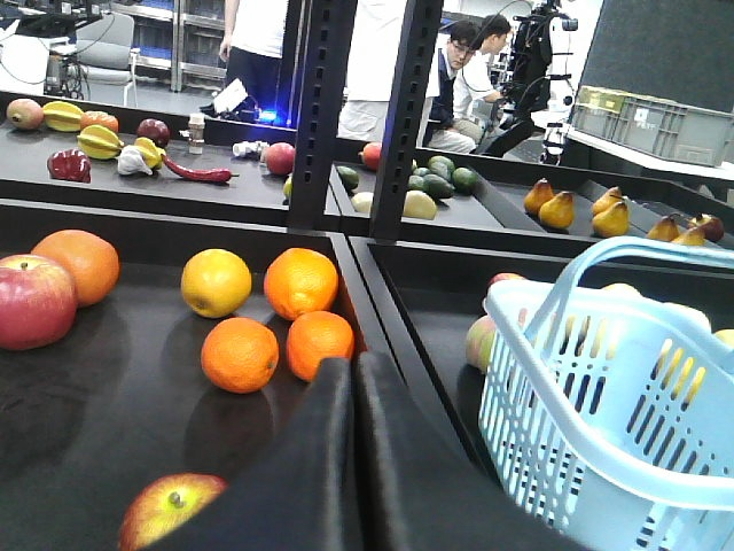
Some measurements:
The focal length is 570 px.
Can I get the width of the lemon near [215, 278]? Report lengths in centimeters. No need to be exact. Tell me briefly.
About 8 cm, judging by the image.
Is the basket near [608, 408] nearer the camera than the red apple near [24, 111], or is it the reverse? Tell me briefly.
The basket is in front.
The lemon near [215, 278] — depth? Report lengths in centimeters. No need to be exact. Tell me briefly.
About 67 cm from the camera.
